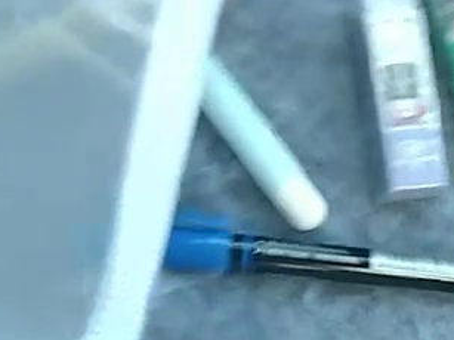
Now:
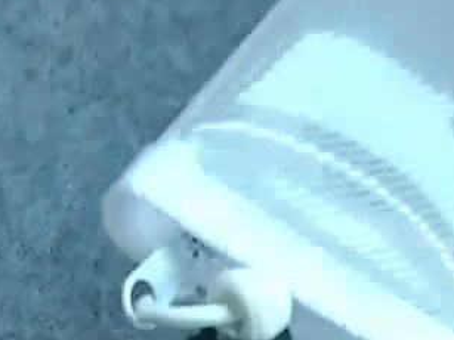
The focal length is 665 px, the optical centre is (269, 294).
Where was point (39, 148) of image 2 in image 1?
out of view
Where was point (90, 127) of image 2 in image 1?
out of view
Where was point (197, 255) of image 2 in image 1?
out of view
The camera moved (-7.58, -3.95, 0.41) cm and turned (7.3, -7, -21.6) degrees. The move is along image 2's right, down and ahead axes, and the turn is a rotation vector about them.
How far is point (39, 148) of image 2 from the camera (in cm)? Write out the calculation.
In image 1: out of view, so can't triangulate
Estimated depth ≈ 21.0 cm
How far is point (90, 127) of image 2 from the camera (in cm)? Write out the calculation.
In image 1: out of view, so can't triangulate
Estimated depth ≈ 21.0 cm
